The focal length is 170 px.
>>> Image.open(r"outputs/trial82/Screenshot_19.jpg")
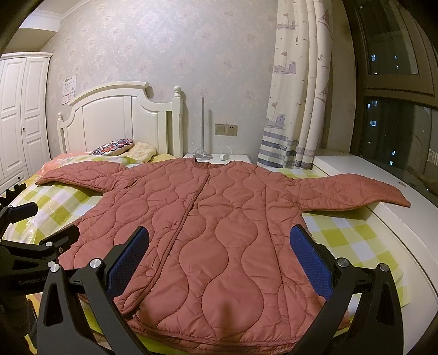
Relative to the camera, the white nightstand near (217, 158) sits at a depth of 1280 mm.
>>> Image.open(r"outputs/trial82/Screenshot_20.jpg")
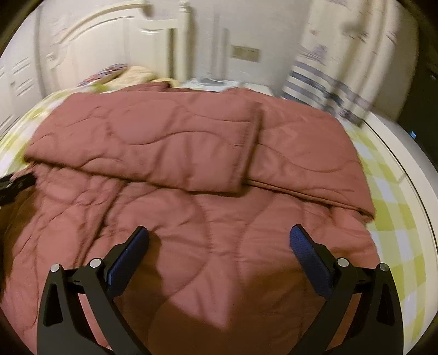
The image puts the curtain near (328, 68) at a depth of 486 mm.
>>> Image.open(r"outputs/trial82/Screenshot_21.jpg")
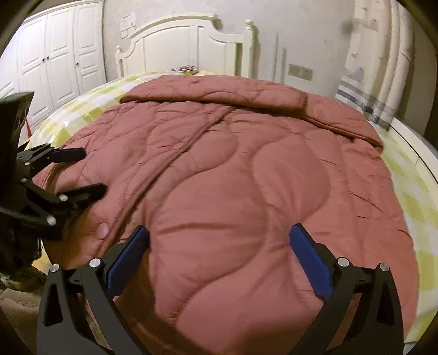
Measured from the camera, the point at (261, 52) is 951 mm away.
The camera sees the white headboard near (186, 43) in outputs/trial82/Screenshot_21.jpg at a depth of 1057 mm.
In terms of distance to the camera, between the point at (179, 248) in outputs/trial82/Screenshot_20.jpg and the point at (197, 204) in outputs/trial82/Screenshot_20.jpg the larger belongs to the point at (197, 204) in outputs/trial82/Screenshot_20.jpg.
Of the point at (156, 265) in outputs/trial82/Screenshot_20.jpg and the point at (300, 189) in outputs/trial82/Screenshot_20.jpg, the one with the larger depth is the point at (300, 189) in outputs/trial82/Screenshot_20.jpg.
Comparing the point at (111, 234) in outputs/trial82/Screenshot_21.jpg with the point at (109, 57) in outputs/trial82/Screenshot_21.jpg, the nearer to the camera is the point at (111, 234) in outputs/trial82/Screenshot_21.jpg.
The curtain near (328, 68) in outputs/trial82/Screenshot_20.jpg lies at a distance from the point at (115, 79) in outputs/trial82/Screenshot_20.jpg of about 1088 mm.
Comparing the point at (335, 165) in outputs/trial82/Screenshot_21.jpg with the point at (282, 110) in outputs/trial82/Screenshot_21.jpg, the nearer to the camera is the point at (335, 165) in outputs/trial82/Screenshot_21.jpg.
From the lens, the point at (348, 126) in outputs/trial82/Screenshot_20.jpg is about 348 mm away.
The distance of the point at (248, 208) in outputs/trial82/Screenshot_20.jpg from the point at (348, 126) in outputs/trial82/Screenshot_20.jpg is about 426 mm.
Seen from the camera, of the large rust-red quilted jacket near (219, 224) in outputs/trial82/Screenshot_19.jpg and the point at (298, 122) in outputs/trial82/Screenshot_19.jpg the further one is the point at (298, 122) in outputs/trial82/Screenshot_19.jpg.
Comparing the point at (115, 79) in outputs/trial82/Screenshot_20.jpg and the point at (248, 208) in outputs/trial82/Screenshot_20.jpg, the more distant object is the point at (115, 79) in outputs/trial82/Screenshot_20.jpg.
